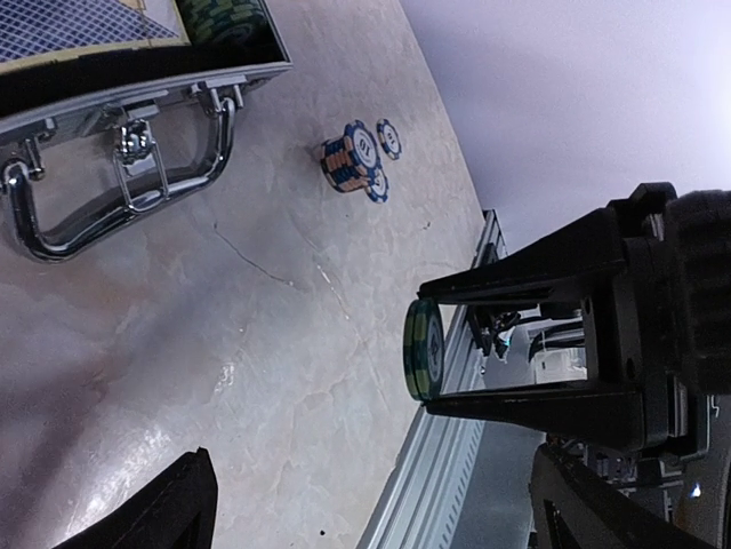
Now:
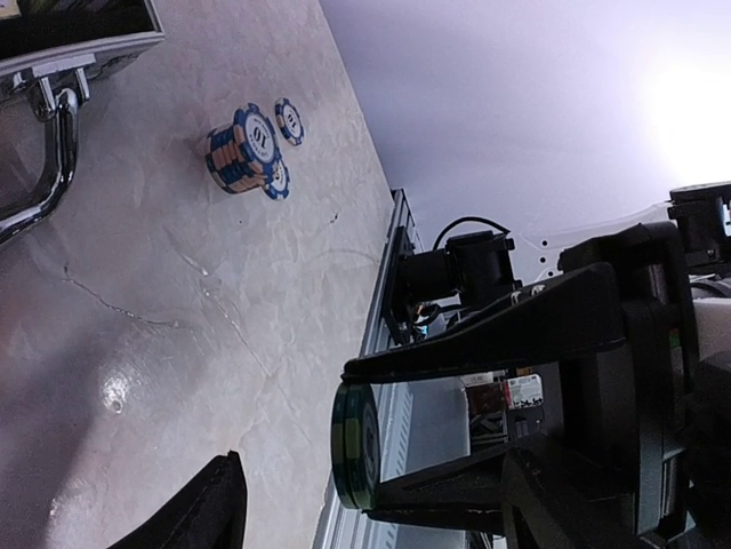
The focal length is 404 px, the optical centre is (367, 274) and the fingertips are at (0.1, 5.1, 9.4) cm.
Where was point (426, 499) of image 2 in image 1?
[474, 395]
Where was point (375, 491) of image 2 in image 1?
[435, 388]
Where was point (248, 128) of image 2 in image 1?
[355, 139]
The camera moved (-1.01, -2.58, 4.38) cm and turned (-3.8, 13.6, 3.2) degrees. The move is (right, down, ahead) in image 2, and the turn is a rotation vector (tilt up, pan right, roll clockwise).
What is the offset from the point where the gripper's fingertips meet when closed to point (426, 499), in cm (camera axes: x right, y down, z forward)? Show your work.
Match in image 1: (474, 395)
Lens distortion: too large to triangulate
Depth ≈ 10.5 cm
Right of the camera ≈ 1.7 cm
Down from the camera ≈ 6.6 cm
From the fingertips = (right, down, depth) − fingertips = (1.7, 6.6, 10.5) − (0.1, 5.1, 9.4) = (1.6, 1.5, 1.1) cm
Between the fingers? no
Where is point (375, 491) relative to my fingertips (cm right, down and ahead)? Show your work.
Match in image 1: (435, 388)
Lens distortion: too large to triangulate
Depth ≈ 10.5 cm
Right of the camera ≈ 0.2 cm
Down from the camera ≈ 6.2 cm
From the fingertips = (right, down, depth) − fingertips = (0.2, 6.2, 10.5) − (0.1, 5.1, 9.4) = (0.1, 1.1, 1.1) cm
Between the fingers? maybe
